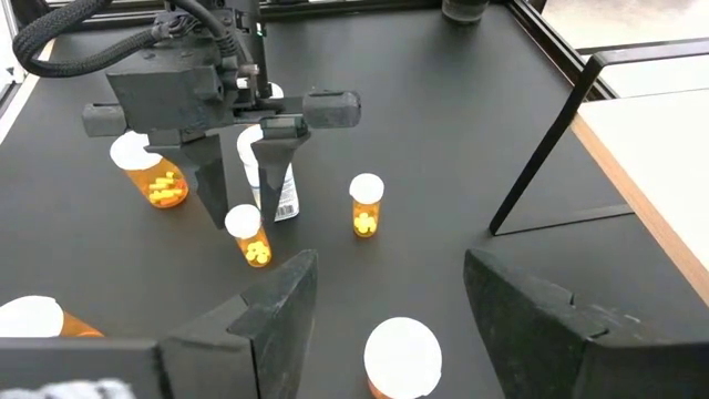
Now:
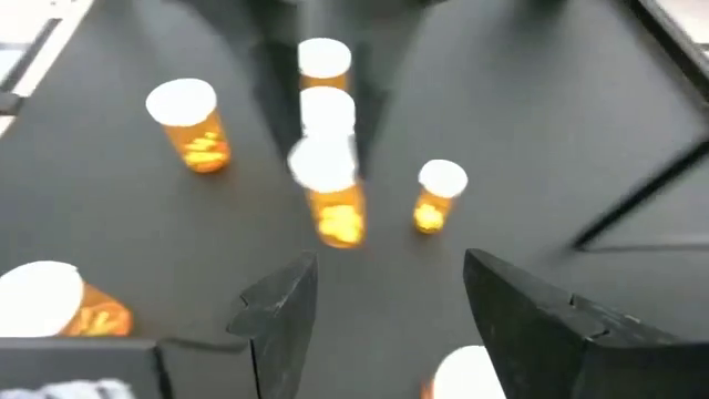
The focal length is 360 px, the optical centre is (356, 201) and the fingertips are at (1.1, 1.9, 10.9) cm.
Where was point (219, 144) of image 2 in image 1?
[178, 181]
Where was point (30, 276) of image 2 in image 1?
[17, 310]
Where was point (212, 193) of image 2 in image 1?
[174, 225]
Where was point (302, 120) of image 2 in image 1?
[241, 157]
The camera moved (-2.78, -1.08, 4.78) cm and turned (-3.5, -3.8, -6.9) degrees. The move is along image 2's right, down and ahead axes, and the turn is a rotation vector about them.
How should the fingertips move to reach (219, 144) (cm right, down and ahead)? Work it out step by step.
In image 1: (178, 181)
Lens distortion: small
Corrected for the turn = (178, 181) rotated by (3.5, 3.8, 6.9) degrees = (211, 140)
Parallax in x = 211 - 219 = -8 px, too small to triangulate
Estimated depth ≈ 29.9 cm
Right of the camera = (x - centre x) × depth / focal length = (219 - 356) × 29.9 / 360 = -11.4 cm
Down from the camera = (y - centre y) × depth / focal length = (144 - 201) × 29.9 / 360 = -4.7 cm
From the fingertips = (right, down, depth) - fingertips = (-11.4, -4.7, 29.9) - (1.1, 1.9, 10.9) = (-12.5, -6.6, 19.0) cm
If I closed now, would that point be between the fingertips? no
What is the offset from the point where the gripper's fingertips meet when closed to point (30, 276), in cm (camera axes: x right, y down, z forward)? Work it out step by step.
In image 1: (17, 310)
Lens distortion: small
Corrected for the turn = (17, 310) rotated by (3.5, 3.8, 6.9) degrees = (55, 244)
Parallax in y = 244 - 276 = -32 px
Pixels from centre = 244 - 201 = 43 px
Depth = (focal length × move down - pixels from centre × move ahead) / parallax = (360 × (-1.08) - 43 × 4.78) / (-32) = (-388.8 - 205.54) / (-32) = -594.34 / (-32) = 18.6 cm
Right of the camera ≈ -17.1 cm
Down from the camera ≈ 3.9 cm
From the fingertips = (right, down, depth) - fingertips = (-17.1, 3.9, 18.6) - (1.1, 1.9, 10.9) = (-18.2, 2.0, 7.7) cm
If I closed now, would that point be between the fingertips? no
